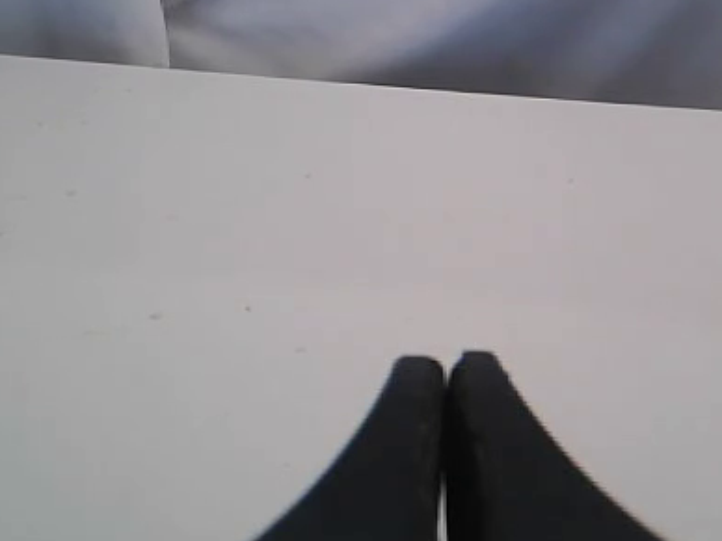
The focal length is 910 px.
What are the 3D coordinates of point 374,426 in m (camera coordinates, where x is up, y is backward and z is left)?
(-0.016, -0.097, -0.002)

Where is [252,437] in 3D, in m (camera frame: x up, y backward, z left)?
(-0.067, -0.380, 0.043)

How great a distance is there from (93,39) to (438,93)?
13.80 inches

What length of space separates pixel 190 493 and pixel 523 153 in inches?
12.63

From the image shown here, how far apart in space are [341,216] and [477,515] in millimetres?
435

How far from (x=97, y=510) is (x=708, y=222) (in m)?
0.355

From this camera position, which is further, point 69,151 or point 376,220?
point 69,151

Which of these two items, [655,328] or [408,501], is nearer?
[408,501]

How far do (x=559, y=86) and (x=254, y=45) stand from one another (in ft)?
0.966

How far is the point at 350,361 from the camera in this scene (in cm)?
41.6

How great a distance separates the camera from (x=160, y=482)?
362mm

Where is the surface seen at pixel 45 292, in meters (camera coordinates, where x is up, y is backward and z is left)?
(-0.010, -0.458, 0.150)

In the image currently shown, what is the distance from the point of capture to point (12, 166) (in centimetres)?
55.9

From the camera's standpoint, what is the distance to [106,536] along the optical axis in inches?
13.47

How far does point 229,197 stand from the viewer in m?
0.532

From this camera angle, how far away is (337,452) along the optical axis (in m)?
0.372

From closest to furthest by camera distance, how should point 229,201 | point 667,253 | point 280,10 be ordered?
point 667,253 < point 229,201 < point 280,10

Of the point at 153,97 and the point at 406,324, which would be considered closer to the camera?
the point at 406,324

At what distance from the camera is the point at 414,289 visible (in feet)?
1.513

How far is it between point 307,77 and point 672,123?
38.5 centimetres

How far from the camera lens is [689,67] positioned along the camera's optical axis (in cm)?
84.1

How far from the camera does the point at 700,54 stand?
0.833 metres

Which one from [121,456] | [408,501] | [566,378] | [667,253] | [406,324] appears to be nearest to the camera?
[408,501]
